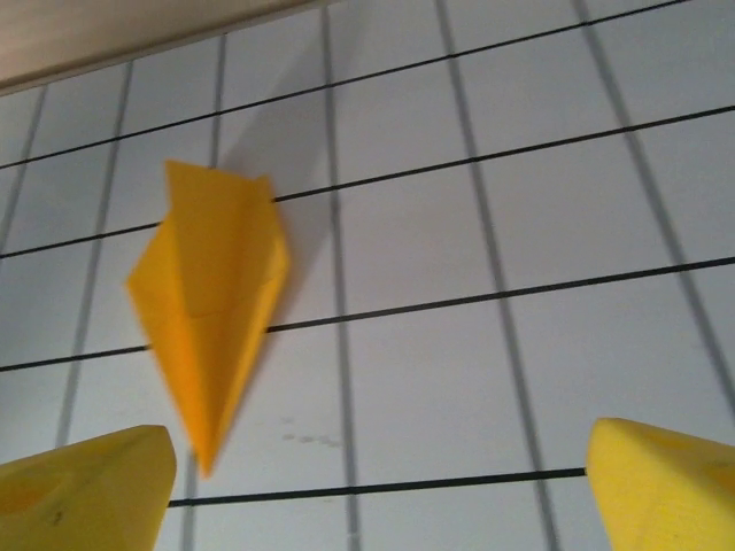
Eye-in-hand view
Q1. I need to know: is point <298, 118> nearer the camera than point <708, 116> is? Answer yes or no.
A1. No.

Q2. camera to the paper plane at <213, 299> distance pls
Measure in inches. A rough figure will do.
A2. 11

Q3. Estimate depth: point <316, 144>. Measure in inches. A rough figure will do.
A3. 14

